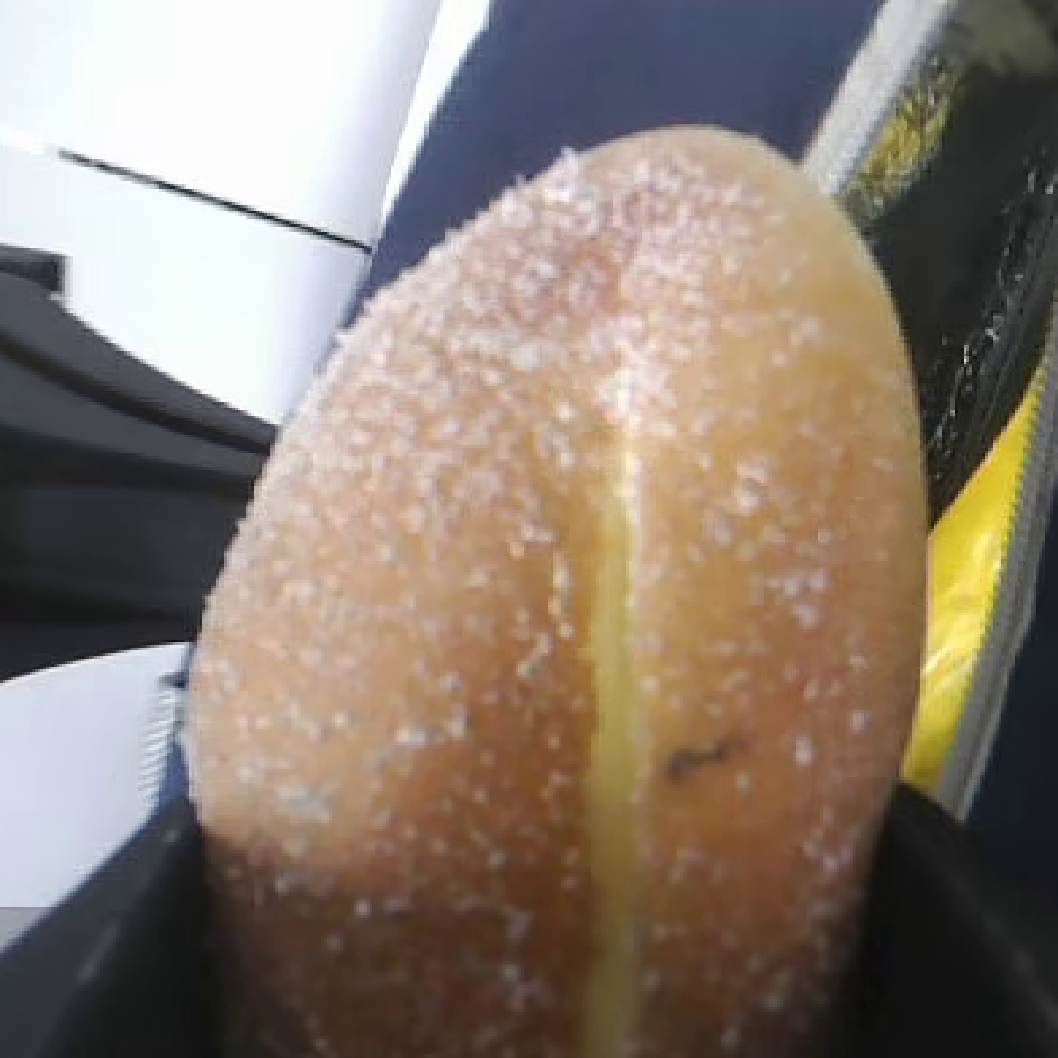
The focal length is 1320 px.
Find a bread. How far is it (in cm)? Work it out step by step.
Position in the image: (576, 732)
Edge pixels: (190, 711), (910, 711)
Size in pixels = 910 - 190 = 720 px
Physical size: about 5.9 cm
Depth = focal length * physical size / size in pixels = 1320 * 5.9 / 720 = 10.8 cm
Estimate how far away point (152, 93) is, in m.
0.696
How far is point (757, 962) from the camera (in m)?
0.100
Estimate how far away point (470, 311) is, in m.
0.109
